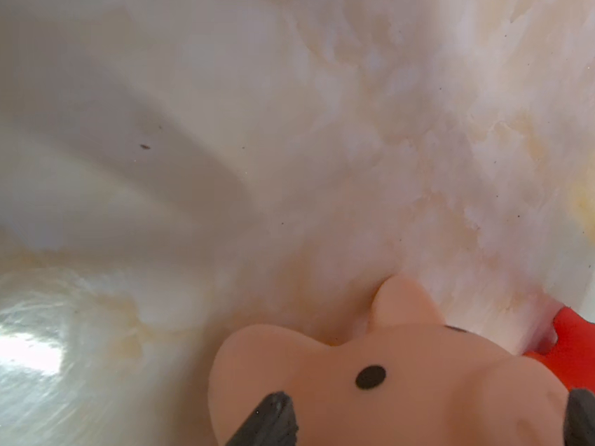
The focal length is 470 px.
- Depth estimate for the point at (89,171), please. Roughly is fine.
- 10 centimeters.
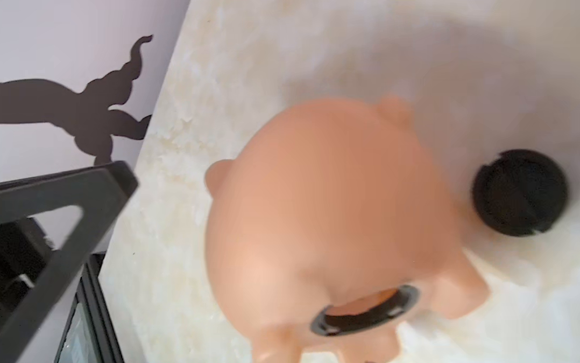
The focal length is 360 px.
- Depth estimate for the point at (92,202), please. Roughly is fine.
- 13 centimeters.
